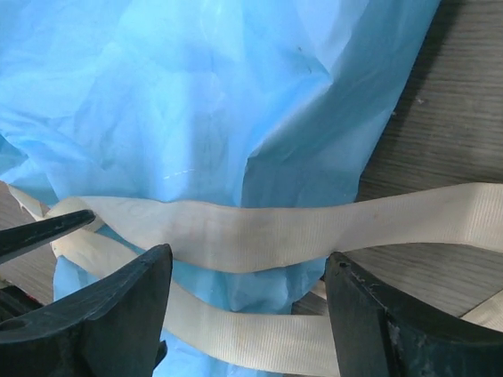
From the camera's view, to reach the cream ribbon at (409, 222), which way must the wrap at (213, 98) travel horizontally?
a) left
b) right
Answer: b)
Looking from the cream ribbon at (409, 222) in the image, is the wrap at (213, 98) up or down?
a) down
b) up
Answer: b)
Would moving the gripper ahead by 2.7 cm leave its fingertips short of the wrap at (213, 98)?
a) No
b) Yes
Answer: b)
